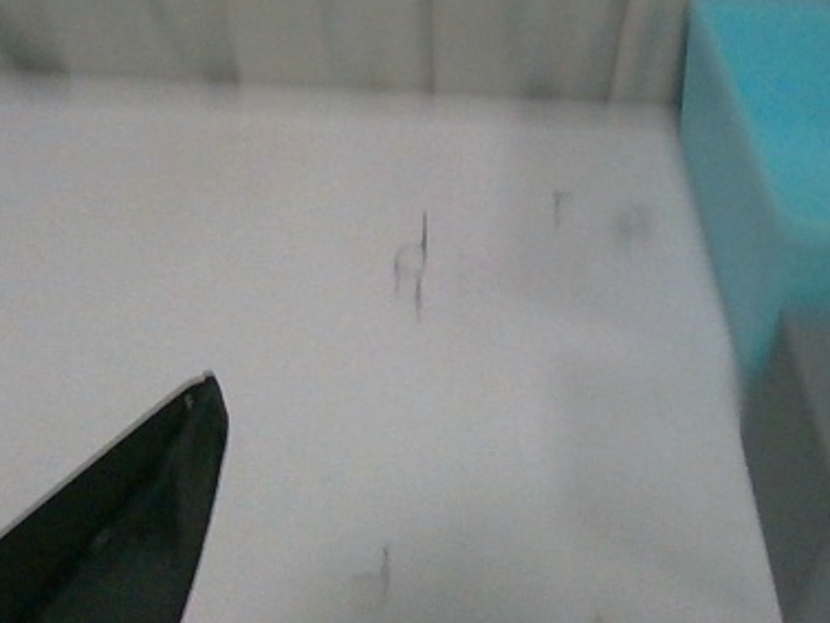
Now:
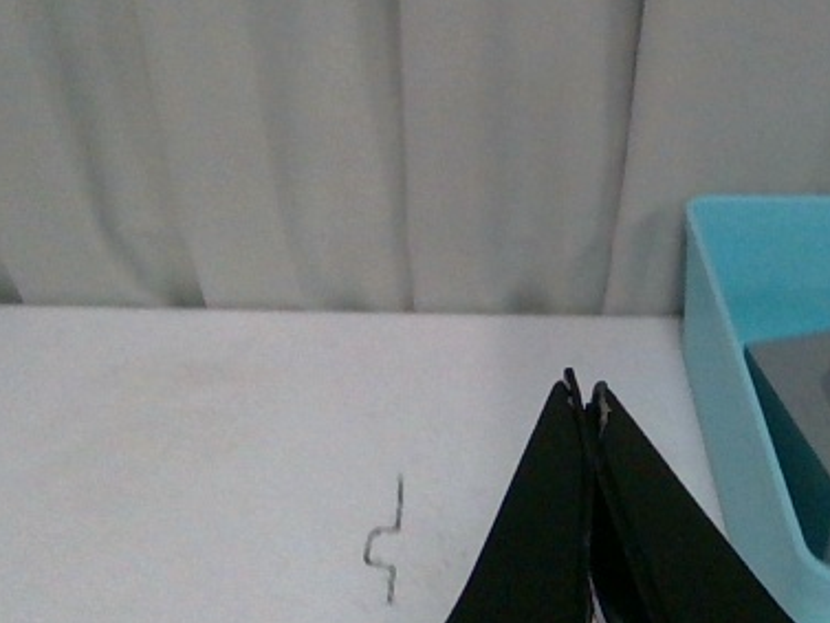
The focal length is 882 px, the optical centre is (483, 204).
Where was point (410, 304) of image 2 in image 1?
[431, 87]
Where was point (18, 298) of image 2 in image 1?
[65, 68]
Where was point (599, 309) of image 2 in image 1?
[606, 98]
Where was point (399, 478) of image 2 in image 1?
[424, 213]
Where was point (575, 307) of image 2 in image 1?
[584, 95]
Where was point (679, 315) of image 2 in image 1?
[678, 103]
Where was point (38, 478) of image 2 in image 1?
[98, 207]
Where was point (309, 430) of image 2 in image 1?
[341, 179]
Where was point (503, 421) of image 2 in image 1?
[516, 177]
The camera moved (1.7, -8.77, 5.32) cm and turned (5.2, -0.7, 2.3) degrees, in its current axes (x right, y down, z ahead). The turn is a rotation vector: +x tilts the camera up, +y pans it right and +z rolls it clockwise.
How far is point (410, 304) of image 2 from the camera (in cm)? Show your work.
In image 1: (431, 87)
Lens distortion: small
With the camera's turn undone = (431, 87) rotated by (-5.2, 0.7, -2.3) degrees = (439, 170)
Parallax in y = 170 - 304 = -134 px
Pixels from centre = 170 - 204 = -34 px
Depth = (focal length × move down - pixels from centre × move ahead) / parallax = (882 × (-8.77) - (-34) × 5.32) / (-134) = (-7735.14 - (-180.88)) / (-134) = -7554.26 / (-134) = 56.4 cm
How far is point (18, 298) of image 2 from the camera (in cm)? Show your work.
In image 1: (65, 68)
Lens distortion: small
With the camera's turn undone = (65, 68) rotated by (-5.2, 0.7, -2.3) degrees = (78, 166)
Parallax in y = 166 - 298 = -132 px
Pixels from centre = 166 - 204 = -38 px
Depth = (focal length × move down - pixels from centre × move ahead) / parallax = (882 × (-8.77) - (-38) × 5.32) / (-132) = (-7735.14 - (-202.16)) / (-132) = -7532.98 / (-132) = 57.1 cm
